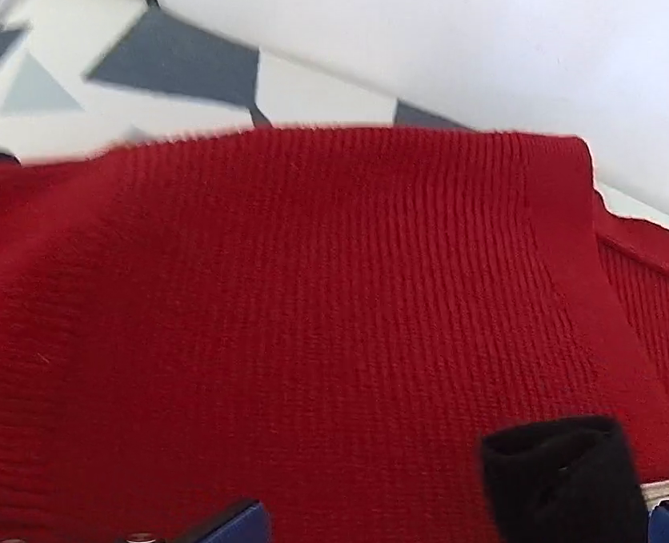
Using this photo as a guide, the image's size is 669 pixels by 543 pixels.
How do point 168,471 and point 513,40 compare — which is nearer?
point 168,471

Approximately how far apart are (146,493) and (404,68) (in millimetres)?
284

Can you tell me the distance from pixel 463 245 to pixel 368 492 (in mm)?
126

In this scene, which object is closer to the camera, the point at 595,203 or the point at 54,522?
the point at 54,522

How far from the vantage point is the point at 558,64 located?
32.9cm

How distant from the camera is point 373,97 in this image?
35.9 cm

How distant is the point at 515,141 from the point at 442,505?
19.4 cm

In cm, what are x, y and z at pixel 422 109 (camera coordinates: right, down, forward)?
(5.2, -10.3, 36.5)

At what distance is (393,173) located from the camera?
28.8 centimetres

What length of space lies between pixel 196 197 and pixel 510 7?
8.21 inches

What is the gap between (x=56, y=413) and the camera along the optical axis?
6.84 inches

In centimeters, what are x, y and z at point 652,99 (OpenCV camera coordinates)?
(19.1, -11.5, 32.5)

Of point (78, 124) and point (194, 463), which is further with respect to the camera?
point (78, 124)

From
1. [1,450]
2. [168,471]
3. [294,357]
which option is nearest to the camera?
[1,450]

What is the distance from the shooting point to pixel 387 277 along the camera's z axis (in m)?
0.252

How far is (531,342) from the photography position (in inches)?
9.82

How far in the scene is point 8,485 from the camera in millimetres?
143

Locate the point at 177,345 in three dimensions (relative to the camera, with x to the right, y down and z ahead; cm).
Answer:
(-5.7, 2.4, 20.7)

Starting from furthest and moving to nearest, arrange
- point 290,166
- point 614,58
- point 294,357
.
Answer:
point 614,58 > point 290,166 > point 294,357

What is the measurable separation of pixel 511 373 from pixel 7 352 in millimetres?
192

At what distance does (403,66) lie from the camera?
0.355m

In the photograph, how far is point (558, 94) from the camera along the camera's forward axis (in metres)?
0.343

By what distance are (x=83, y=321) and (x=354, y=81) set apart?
0.240m
